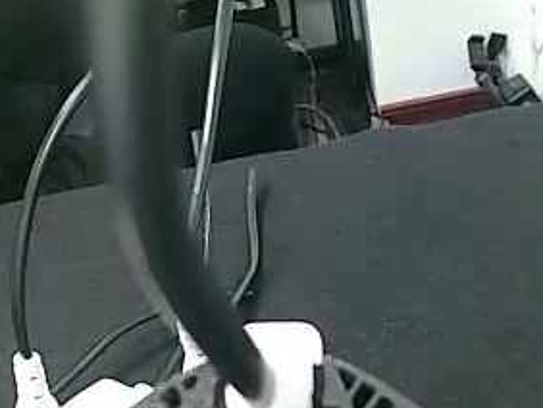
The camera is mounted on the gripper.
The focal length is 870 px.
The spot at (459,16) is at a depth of 139.4 cm.
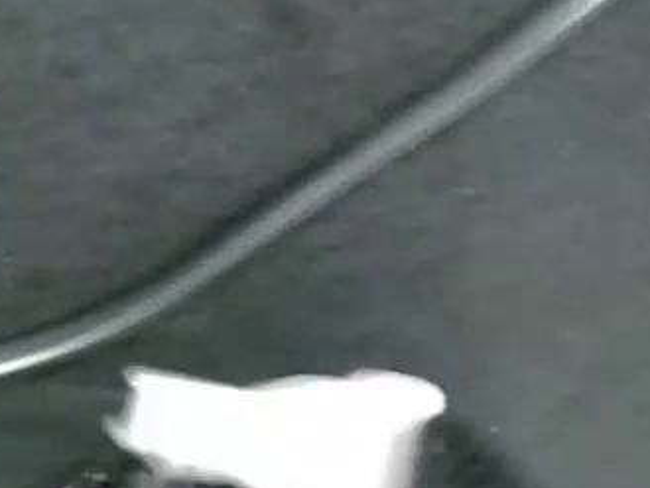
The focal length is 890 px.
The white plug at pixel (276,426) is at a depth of 11.0 cm.
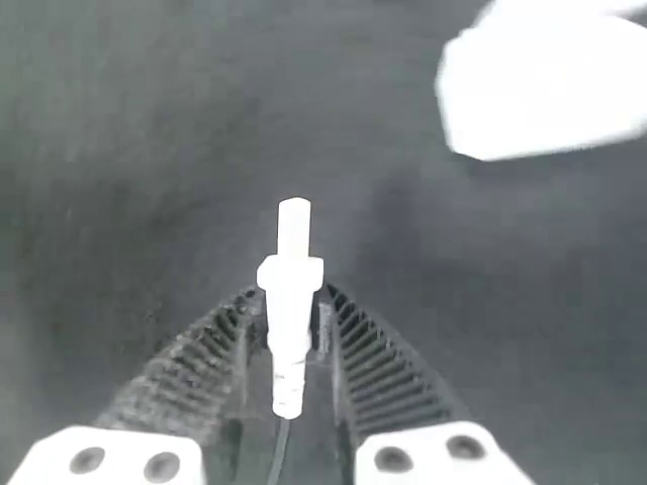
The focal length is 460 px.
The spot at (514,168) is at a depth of 14.7 cm.
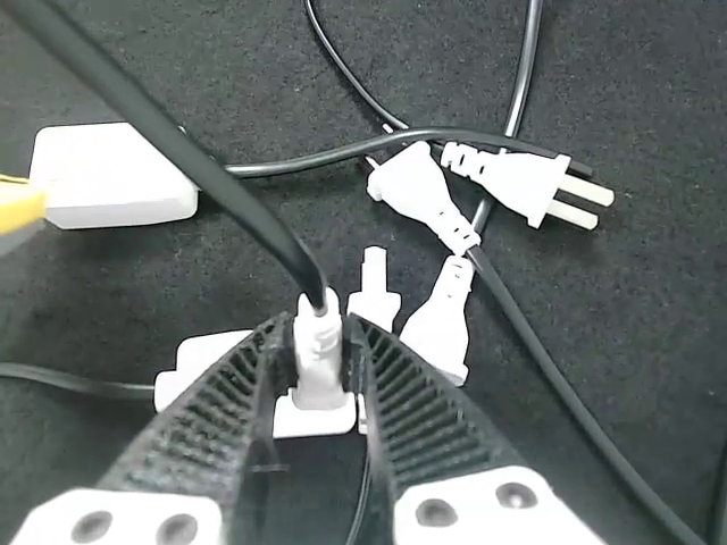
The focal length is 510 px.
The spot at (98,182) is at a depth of 16.1 cm.
